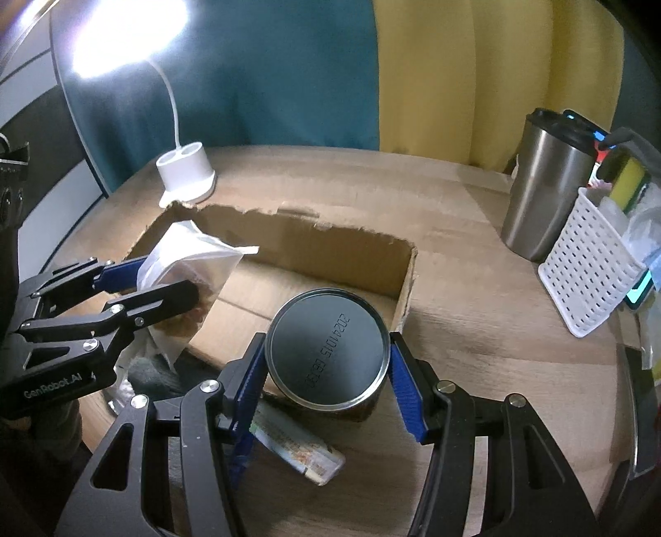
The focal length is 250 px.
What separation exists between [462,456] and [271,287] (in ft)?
0.702

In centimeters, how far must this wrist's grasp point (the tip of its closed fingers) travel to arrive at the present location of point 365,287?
9.7

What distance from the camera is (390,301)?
0.697 ft

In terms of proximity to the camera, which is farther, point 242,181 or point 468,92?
point 242,181

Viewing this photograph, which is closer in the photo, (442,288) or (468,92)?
(442,288)

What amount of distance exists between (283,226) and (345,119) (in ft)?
0.986

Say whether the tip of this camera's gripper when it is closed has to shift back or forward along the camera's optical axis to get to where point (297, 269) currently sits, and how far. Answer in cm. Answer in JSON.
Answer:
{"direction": "forward", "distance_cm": 10.8}

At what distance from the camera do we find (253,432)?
0.121 meters

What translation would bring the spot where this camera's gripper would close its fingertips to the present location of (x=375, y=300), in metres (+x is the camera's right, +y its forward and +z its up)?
(0.040, 0.086, 0.011)

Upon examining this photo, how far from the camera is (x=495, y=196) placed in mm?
313

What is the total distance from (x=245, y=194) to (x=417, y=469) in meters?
0.392

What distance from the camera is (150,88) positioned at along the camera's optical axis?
37.5cm

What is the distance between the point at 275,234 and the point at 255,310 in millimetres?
71

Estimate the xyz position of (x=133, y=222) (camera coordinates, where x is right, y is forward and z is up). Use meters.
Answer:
(-0.348, 0.352, 0.087)

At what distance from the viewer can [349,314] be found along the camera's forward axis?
0.108m

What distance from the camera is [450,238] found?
0.265 m

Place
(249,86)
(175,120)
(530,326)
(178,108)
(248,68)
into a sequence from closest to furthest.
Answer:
1. (530,326)
2. (175,120)
3. (248,68)
4. (249,86)
5. (178,108)

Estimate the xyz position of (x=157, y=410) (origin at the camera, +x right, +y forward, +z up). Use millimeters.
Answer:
(-59, 63, -48)

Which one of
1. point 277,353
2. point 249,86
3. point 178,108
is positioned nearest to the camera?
point 277,353

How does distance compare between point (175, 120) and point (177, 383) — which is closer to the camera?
point (177, 383)

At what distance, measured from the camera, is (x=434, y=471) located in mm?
44

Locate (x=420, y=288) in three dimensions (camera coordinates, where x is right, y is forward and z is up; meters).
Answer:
(0.087, 0.228, -0.017)

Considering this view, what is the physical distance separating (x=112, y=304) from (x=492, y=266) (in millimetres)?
317

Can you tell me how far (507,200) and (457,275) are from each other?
0.194 metres

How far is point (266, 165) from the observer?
0.416 metres

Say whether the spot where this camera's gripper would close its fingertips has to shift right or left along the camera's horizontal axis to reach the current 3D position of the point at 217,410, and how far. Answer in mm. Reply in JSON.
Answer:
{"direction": "left", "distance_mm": 37}

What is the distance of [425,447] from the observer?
139 millimetres
